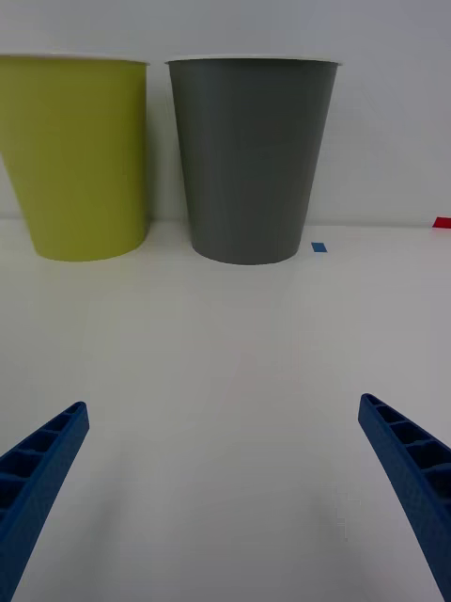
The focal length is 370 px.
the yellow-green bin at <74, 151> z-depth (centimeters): 41.1
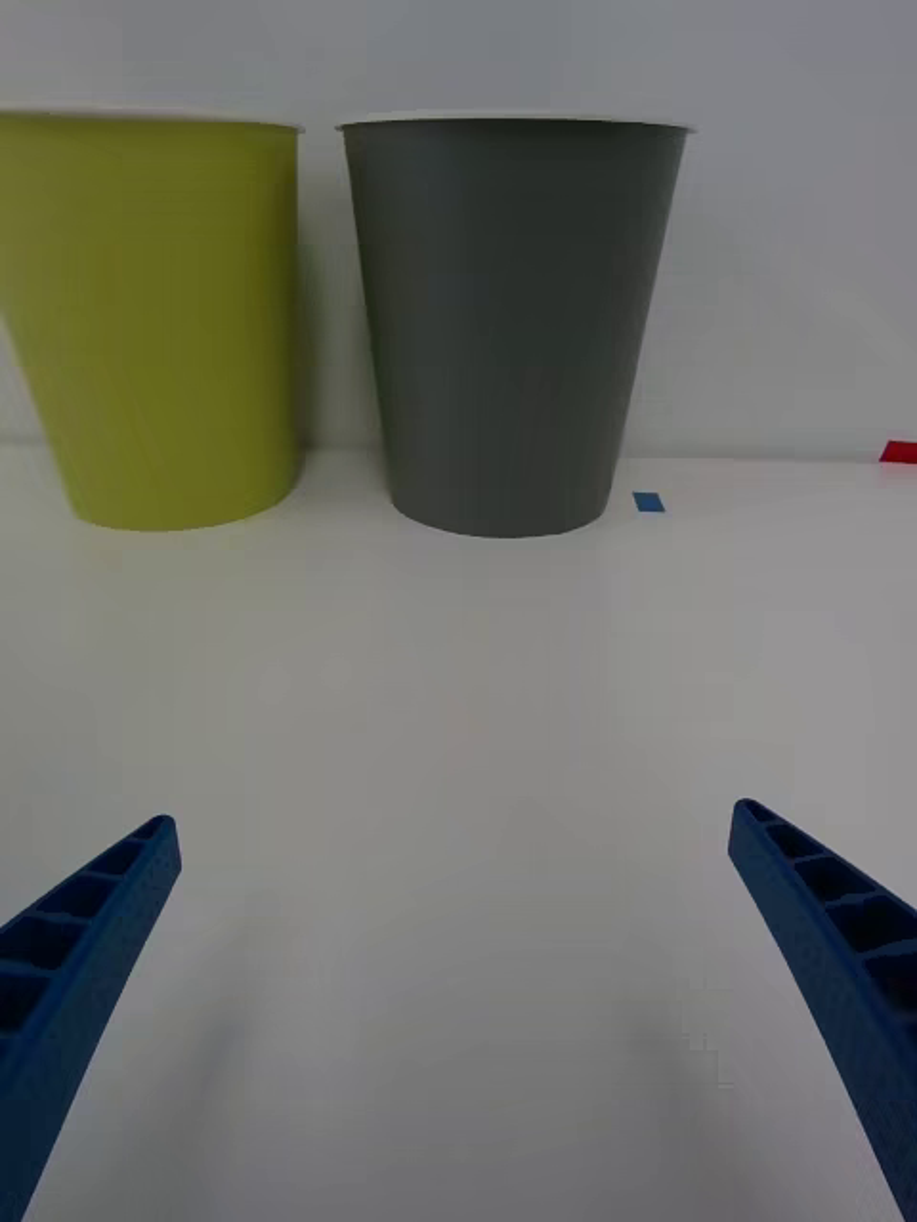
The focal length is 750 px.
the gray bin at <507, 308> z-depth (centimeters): 40.1
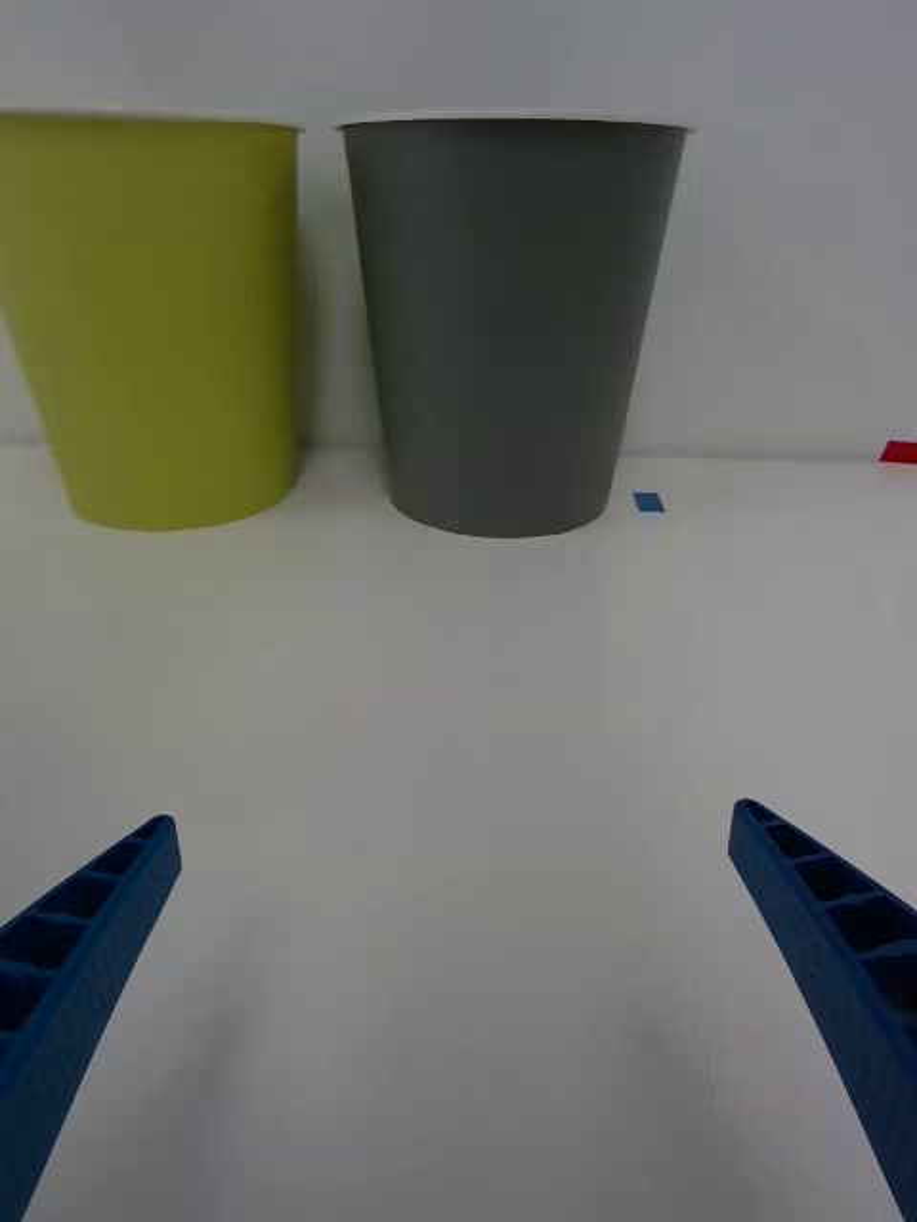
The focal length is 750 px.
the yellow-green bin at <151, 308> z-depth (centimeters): 41.1
